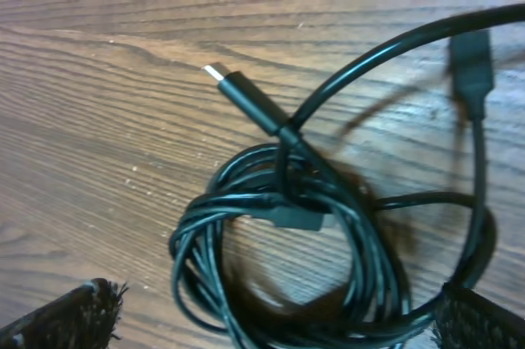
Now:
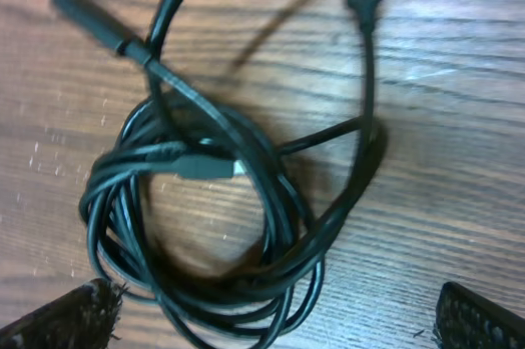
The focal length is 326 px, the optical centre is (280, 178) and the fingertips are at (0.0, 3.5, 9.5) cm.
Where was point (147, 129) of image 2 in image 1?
[249, 177]
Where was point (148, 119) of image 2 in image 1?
[250, 167]
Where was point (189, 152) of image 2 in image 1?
[286, 203]
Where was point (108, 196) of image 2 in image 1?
[196, 233]
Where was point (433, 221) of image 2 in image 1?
[515, 300]
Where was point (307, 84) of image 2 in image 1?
[400, 151]
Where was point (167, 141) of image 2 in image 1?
[268, 191]
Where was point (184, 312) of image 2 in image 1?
[257, 348]
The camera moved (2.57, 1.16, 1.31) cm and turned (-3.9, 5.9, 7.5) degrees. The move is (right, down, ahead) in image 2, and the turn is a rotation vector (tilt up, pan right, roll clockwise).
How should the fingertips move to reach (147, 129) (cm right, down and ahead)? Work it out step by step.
Match in image 1: (249, 177)
Lens distortion: small
With the camera's turn undone = (249, 177) rotated by (3.9, -5.9, -7.5) degrees = (213, 161)
Parallax in x = 213 - 147 = 66 px
Pixels from centre = 213 - 280 = -67 px
Depth = (focal length × move right - pixels from centre × move ahead) / parallax = (326 × 2.57 - (-67) × 1.31) / 66 = (837.82 - (-87.77)) / 66 = 925.59 / 66 = 14.0 cm
Right of the camera = (x - centre x) × depth / focal length = (147 - 280) × 14.0 / 326 = -5.7 cm
Down from the camera = (y - centre y) × depth / focal length = (129 - 178) × 14.0 / 326 = -2.1 cm
Offset = (right, down, depth) - fingertips = (-5.7, -2.1, 14.0) - (0.0, 3.5, 9.5) = (-5.7, -5.6, 4.5) cm
Would closing now pinch that exact spot? no
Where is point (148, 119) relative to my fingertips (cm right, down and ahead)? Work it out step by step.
Match in image 1: (250, 167)
Lens distortion: small
With the camera's turn undone = (250, 167) rotated by (3.9, -5.9, -7.5) degrees = (213, 151)
Parallax in x = 213 - 148 = 65 px
Pixels from centre = 213 - 280 = -67 px
Depth = (focal length × move right - pixels from centre × move ahead) / parallax = (326 × 2.57 - (-67) × 1.31) / 65 = (837.82 - (-87.77)) / 65 = 925.59 / 65 = 14.2 cm
Right of the camera = (x - centre x) × depth / focal length = (148 - 280) × 14.2 / 326 = -5.7 cm
Down from the camera = (y - centre y) × depth / focal length = (119 - 178) × 14.2 / 326 = -2.6 cm
Offset = (right, down, depth) - fingertips = (-5.7, -2.6, 14.2) - (0.0, 3.5, 9.5) = (-5.7, -6.1, 4.7) cm
Would closing now pinch that exact spot? no
